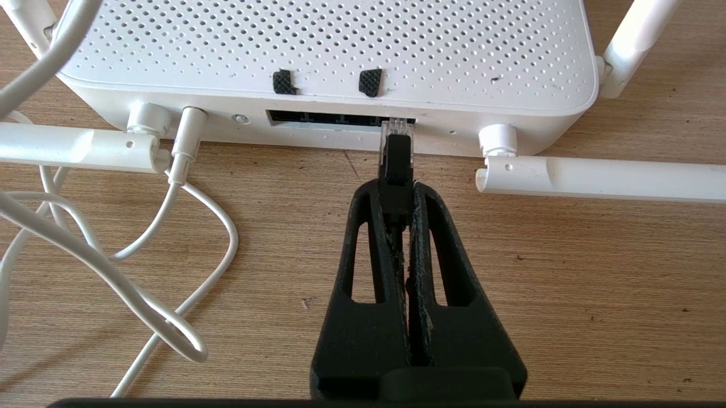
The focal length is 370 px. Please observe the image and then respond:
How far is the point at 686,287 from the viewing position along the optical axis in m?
0.144

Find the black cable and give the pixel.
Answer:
[396,164]

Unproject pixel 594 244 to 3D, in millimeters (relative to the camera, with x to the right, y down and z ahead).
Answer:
(95, 15, 150)

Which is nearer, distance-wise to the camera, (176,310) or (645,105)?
(176,310)

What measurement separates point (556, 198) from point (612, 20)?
116mm

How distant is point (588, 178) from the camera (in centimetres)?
13.3

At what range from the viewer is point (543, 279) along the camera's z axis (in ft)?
0.474

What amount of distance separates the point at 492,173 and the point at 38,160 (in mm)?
163

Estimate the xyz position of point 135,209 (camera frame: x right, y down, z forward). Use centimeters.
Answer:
(-9.3, 0.0, 15.0)

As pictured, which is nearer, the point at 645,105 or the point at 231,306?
the point at 231,306

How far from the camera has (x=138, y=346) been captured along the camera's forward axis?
0.132m

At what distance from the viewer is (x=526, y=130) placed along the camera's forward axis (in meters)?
0.140

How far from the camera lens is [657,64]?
0.183 meters

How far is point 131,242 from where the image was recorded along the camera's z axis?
0.477 ft

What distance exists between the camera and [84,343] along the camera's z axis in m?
0.133

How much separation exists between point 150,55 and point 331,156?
0.076 m

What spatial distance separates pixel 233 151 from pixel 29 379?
0.109m
